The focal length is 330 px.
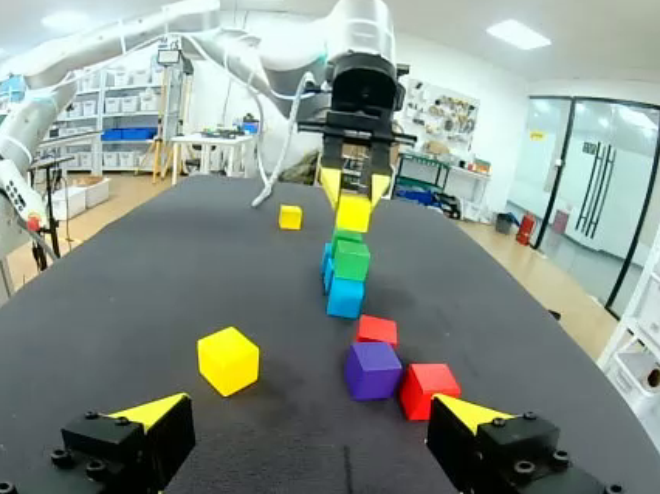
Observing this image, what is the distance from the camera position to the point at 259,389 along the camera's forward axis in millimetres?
205

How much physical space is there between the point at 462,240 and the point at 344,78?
46.2 centimetres

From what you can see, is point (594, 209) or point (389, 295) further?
point (594, 209)

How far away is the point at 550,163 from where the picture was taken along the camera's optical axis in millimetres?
3889

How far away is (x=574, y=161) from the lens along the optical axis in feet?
11.25

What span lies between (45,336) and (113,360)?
3.11 inches

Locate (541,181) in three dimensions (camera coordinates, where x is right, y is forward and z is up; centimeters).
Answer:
(313.2, 408.8, 105.8)

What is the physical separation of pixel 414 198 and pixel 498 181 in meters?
1.61

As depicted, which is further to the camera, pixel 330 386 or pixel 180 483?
pixel 330 386

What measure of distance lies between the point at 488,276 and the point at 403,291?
204 mm

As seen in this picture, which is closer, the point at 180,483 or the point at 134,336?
the point at 180,483

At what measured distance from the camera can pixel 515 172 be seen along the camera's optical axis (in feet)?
15.49

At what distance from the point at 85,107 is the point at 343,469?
19.136 ft

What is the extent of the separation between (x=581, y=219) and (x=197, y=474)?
462.3cm

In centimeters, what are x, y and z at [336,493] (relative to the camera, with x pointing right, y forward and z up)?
(0.5, 14.0, -13.2)

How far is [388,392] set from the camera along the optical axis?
0.705ft

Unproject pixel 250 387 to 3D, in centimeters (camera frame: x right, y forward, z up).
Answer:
(-5.5, 20.5, -9.6)

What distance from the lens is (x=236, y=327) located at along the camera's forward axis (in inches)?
10.48

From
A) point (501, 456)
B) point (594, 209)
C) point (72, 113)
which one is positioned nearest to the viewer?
point (501, 456)

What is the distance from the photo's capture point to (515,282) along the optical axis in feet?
1.61

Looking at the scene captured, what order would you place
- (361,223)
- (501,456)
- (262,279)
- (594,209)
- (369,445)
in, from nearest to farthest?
(501,456) < (369,445) < (361,223) < (262,279) < (594,209)

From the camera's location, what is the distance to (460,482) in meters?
0.07

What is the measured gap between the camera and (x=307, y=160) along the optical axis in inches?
173.67
